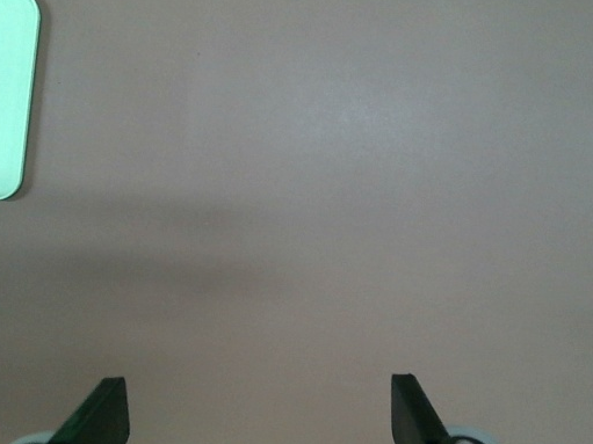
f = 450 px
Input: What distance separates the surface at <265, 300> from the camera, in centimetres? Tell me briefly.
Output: Seen from the camera, the surface at <265, 300> lies at a depth of 61.0 centimetres.
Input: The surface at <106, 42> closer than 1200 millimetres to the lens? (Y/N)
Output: Y
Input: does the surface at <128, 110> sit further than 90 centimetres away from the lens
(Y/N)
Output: N
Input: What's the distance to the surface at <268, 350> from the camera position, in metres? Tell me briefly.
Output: The surface at <268, 350> sits 0.621 metres from the camera.
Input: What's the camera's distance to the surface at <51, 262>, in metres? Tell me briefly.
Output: Along the camera's viewing axis, the surface at <51, 262> is 0.587 metres out.
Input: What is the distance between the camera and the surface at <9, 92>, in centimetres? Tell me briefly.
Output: The surface at <9, 92> sits 55.0 centimetres from the camera.
